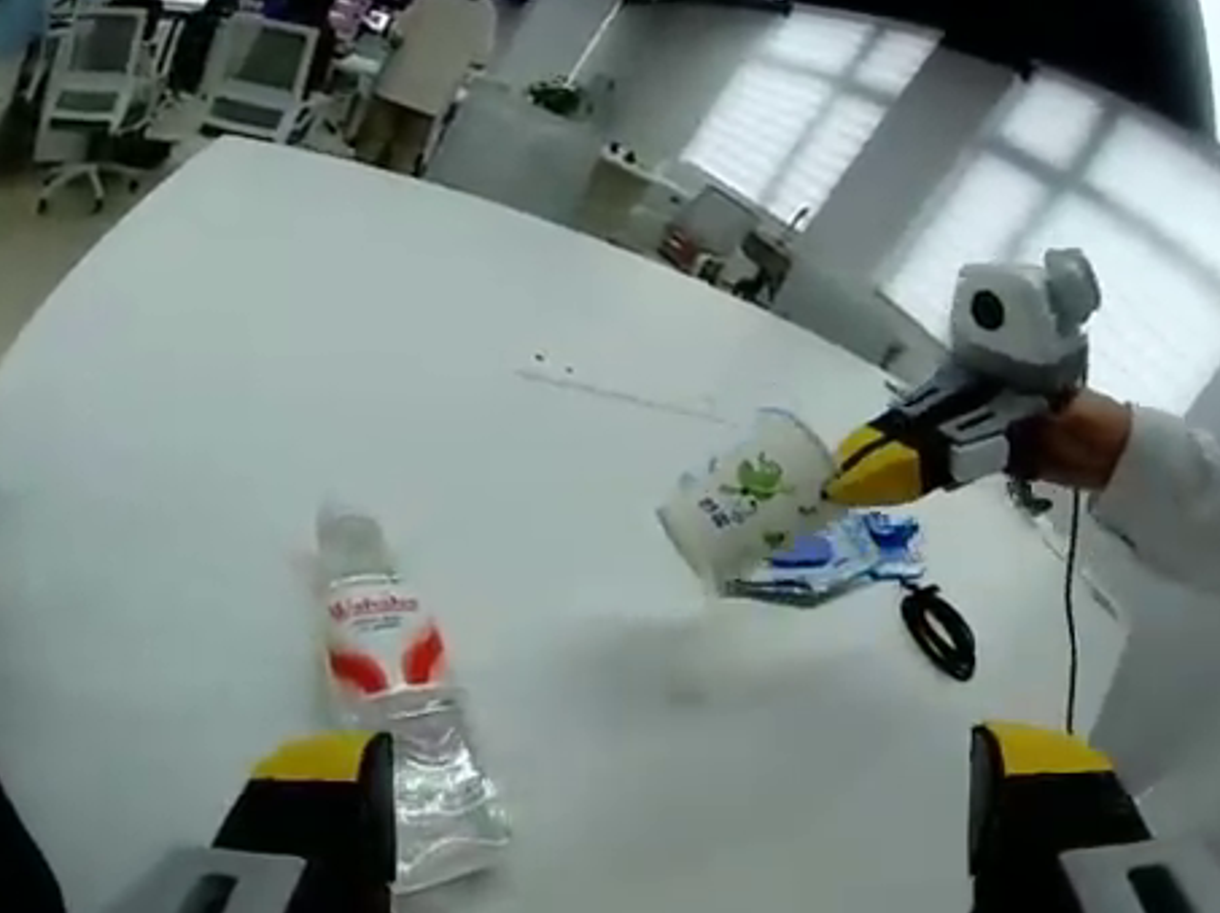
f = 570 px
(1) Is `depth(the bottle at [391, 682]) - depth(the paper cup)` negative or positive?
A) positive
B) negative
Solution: B
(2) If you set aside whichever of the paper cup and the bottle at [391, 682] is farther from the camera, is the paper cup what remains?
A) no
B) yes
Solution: A
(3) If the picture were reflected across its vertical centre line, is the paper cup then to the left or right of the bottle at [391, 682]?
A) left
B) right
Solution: A
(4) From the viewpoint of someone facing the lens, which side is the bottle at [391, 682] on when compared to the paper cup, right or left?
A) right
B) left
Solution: A
